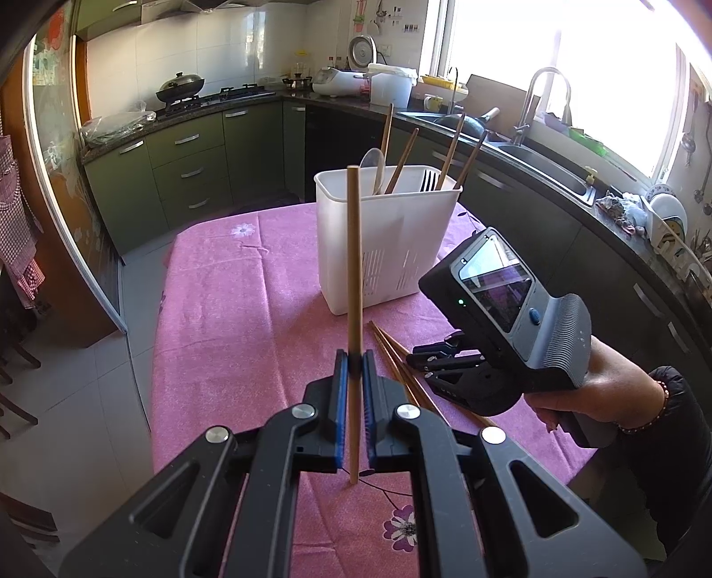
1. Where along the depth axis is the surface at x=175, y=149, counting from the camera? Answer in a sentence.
The z-distance from the camera to the surface at x=175, y=149 is 113.6 cm.
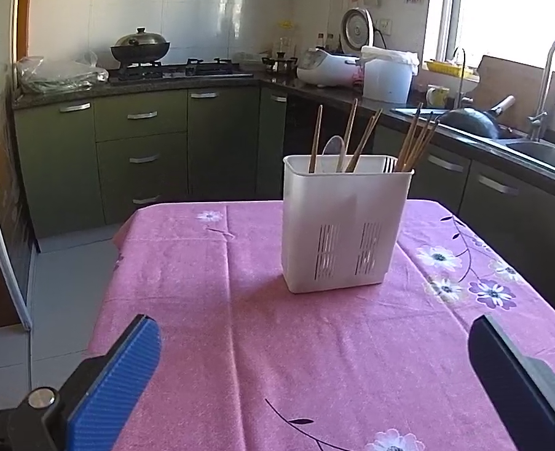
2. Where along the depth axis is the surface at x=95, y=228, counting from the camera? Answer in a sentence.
The z-distance from the camera to the surface at x=95, y=228 is 180.7 cm.
